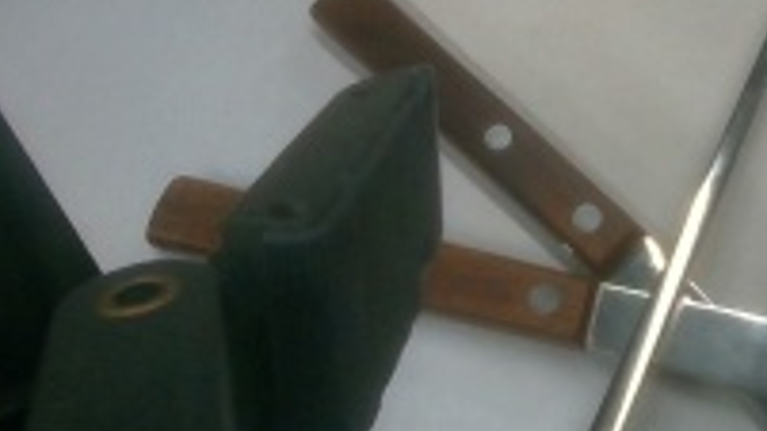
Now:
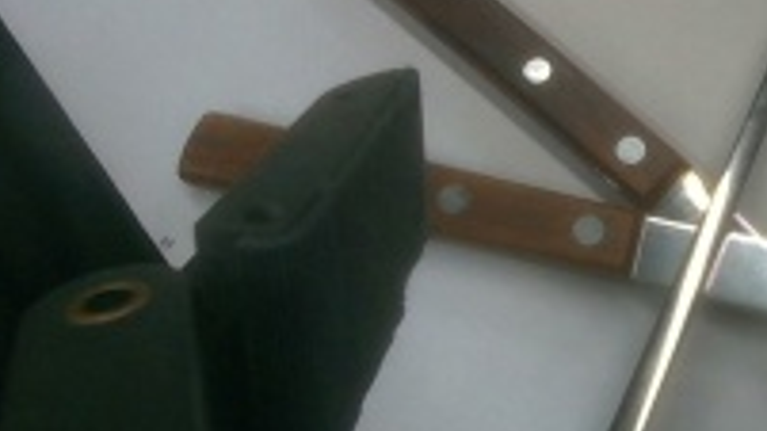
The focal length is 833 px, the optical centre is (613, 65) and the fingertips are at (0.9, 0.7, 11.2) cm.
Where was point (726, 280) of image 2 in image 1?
[679, 347]
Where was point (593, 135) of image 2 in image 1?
[552, 202]
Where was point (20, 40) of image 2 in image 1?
out of view
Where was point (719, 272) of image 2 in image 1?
[673, 338]
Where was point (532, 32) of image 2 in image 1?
[494, 97]
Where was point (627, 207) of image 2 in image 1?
[582, 276]
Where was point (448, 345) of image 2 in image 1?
[411, 410]
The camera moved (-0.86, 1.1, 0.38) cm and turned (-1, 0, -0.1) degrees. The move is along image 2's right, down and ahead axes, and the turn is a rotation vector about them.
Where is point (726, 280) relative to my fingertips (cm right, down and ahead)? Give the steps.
Match in image 1: (679, 347)
Lens distortion: small
Corrected for the turn = (679, 347) rotated by (1, 0, 0.1) degrees = (678, 331)
Disparity in y = 331 - 280 = 51 px
Pixels from centre = 331 - 65 = 266 px
Depth = (focal length × move down - pixels from centre × move ahead) / disparity = (833 × 1.1 - 266 × 0.38) / 51 = (916.3 - 101.08) / 51 = 815.22 / 51 = 16.0 cm
Right of the camera = (x - centre x) × depth / focal length = (726 - 613) × 16.0 / 833 = 2.2 cm
Down from the camera = (y - centre y) × depth / focal length = (280 - 65) × 16.0 / 833 = 4.1 cm
Offset = (right, down, depth) - fingertips = (2.2, 4.1, 16.0) - (0.9, 0.7, 11.2) = (1.3, 3.4, 4.8) cm
Is that point where the fingertips would close? no
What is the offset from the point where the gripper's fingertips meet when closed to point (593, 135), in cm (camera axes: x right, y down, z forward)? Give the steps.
Match in image 1: (552, 202)
Lens distortion: small
Corrected for the turn = (552, 202) rotated by (1, 0, 0.1) degrees = (552, 187)
Disparity in y = 187 - 135 = 52 px
Pixels from centre = 187 - 65 = 122 px
Depth = (focal length × move down - pixels from centre × move ahead) / disparity = (833 × 1.1 - 122 × 0.38) / 52 = (916.3 - 46.36) / 52 = 869.94 / 52 = 16.7 cm
Right of the camera = (x - centre x) × depth / focal length = (593 - 613) × 16.7 / 833 = -0.4 cm
Down from the camera = (y - centre y) × depth / focal length = (135 - 65) × 16.7 / 833 = 1.4 cm
Offset = (right, down, depth) - fingertips = (-0.4, 1.4, 16.7) - (0.9, 0.7, 11.2) = (-1.3, 0.7, 5.5) cm
Is that point where the fingertips would close? no
